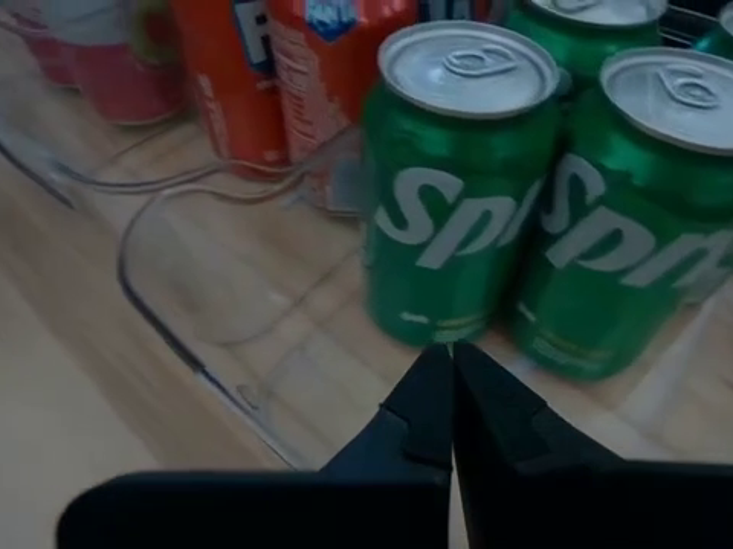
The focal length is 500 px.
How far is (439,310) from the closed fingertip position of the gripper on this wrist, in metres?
0.105

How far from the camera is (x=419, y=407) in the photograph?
0.237 feet

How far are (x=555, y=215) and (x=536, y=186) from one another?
14 mm

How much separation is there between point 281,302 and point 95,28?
0.196 meters

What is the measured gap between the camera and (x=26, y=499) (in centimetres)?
19.5

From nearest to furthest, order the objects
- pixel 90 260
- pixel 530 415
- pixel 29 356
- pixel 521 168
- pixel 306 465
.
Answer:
pixel 530 415, pixel 521 168, pixel 306 465, pixel 29 356, pixel 90 260

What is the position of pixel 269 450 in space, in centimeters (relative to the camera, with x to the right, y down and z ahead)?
(-4.0, 7.3, 20.5)

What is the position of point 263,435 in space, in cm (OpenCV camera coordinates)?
(-4.3, 6.8, 21.0)

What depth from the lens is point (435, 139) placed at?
0.496ft

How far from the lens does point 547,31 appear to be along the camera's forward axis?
0.185 meters

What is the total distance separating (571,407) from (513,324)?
4.5 centimetres

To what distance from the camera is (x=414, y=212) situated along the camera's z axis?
17.4cm

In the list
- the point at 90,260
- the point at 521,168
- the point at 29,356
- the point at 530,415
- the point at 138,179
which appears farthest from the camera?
the point at 138,179

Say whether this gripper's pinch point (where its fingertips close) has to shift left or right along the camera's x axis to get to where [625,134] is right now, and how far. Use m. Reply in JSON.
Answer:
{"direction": "right", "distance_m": 0.060}

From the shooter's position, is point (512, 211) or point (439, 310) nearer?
point (512, 211)

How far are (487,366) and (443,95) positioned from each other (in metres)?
0.090

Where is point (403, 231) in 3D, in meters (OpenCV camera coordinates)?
(0.014, -0.016, 0.184)

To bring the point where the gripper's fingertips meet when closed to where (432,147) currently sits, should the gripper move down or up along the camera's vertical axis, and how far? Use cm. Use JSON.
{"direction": "up", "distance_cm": 5.9}

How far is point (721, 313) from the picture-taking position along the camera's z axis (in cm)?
24.4

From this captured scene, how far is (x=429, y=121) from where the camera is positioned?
0.150 m

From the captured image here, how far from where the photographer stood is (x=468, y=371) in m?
0.085

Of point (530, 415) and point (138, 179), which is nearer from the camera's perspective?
point (530, 415)

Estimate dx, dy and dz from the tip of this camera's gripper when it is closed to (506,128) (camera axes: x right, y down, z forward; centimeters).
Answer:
(2.6, -6.3, 3.9)

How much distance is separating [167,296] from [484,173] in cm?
17.6

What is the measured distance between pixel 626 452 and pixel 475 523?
0.515ft

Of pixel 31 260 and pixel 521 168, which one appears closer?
pixel 521 168

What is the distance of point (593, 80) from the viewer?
0.183 m
